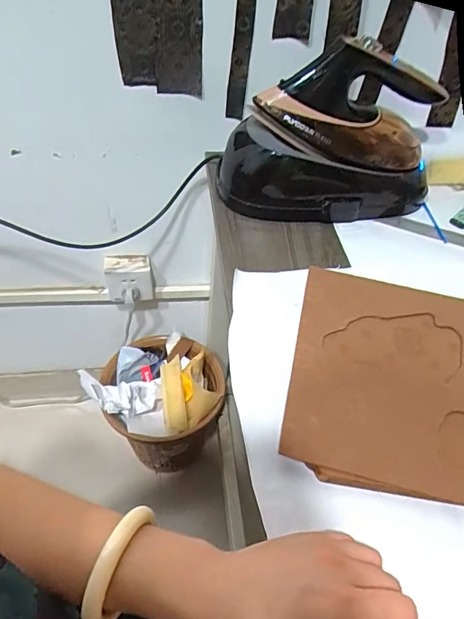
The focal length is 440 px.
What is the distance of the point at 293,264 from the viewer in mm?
546

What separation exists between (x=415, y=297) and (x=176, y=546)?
37.1 centimetres

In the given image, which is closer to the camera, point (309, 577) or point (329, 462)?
point (309, 577)

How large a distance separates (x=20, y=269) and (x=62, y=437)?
557mm

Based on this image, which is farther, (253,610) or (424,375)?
(424,375)

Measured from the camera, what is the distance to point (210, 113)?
25.90 inches

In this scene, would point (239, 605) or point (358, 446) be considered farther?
point (358, 446)

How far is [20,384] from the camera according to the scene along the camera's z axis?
1.102 meters

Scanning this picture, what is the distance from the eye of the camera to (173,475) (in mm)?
1093

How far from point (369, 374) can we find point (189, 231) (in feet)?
1.609

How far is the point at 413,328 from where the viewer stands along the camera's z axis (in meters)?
0.471

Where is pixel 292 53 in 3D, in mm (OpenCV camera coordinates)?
(87, -369, 627)

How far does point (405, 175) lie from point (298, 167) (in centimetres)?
16.0

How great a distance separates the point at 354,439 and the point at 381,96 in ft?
1.803

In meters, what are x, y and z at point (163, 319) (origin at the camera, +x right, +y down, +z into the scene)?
(-0.159, 0.023, 1.011)

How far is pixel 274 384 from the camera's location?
1.349 ft

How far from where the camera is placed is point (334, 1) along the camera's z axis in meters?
0.566

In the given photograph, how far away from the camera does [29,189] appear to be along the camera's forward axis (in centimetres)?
73.8

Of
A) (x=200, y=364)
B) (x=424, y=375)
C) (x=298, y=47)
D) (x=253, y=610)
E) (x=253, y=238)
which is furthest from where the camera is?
(x=200, y=364)

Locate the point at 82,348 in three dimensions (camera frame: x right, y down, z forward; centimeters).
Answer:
(-36.1, 9.4, 105.0)

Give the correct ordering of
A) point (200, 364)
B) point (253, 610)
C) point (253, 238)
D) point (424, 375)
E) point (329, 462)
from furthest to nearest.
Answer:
point (200, 364) > point (253, 238) > point (424, 375) > point (329, 462) > point (253, 610)

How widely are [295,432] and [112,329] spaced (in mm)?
723

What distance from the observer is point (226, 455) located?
3.013 feet
